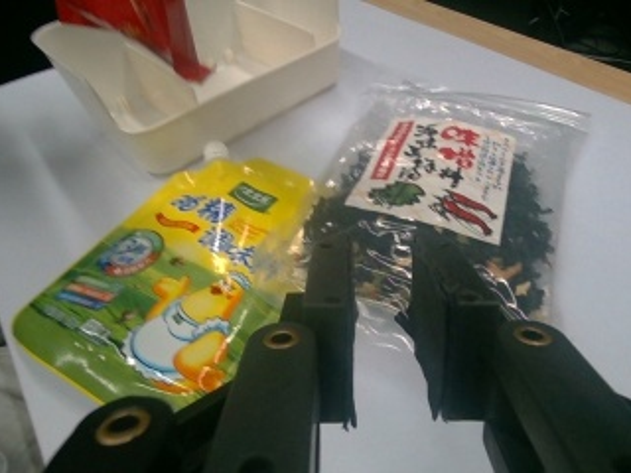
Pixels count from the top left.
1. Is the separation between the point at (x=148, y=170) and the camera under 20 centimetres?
No.
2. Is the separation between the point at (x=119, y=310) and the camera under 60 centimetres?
Yes.
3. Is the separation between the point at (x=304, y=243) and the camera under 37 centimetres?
Yes.
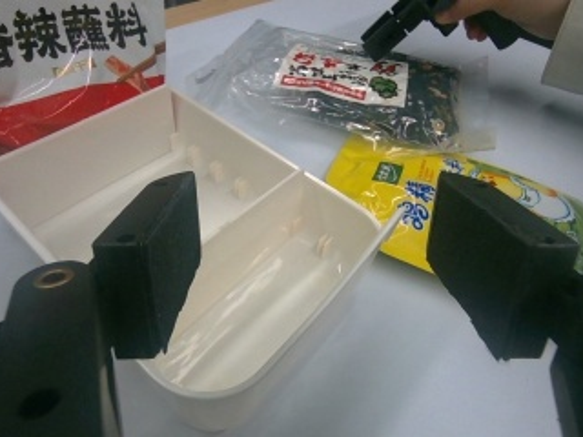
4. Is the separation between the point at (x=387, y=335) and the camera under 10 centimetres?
No.
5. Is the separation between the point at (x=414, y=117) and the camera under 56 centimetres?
Yes.
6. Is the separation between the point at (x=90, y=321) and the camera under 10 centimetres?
Yes.
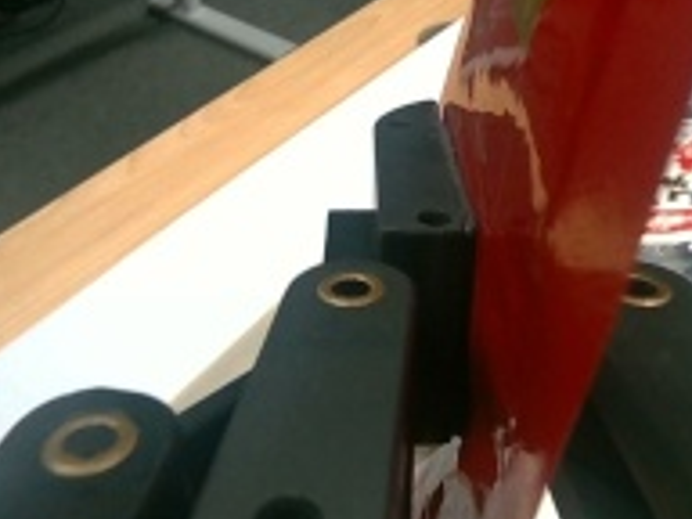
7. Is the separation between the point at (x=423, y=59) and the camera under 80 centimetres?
Yes.
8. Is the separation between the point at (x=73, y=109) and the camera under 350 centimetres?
Yes.
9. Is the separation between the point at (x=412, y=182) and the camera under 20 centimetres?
Yes.
